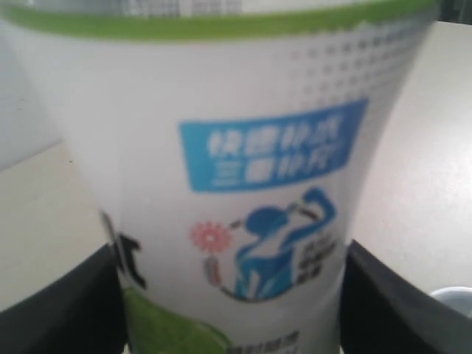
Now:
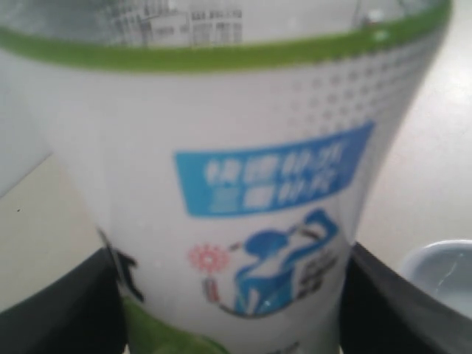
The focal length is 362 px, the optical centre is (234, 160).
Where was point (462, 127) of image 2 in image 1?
out of view
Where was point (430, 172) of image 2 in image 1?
out of view
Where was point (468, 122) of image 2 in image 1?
out of view
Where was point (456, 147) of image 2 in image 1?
out of view
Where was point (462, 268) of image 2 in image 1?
out of view
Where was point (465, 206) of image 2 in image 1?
out of view
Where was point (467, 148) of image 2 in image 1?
out of view
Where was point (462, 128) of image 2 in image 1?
out of view
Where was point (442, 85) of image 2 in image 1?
out of view
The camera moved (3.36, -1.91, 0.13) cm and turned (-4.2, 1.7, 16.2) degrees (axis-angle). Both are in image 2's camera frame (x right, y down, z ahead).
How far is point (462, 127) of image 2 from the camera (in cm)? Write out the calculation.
In image 1: out of view, so can't triangulate
Depth by eye: about 22.5 cm
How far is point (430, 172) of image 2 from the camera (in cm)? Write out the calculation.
In image 1: out of view, so can't triangulate
Depth by eye: about 20.3 cm
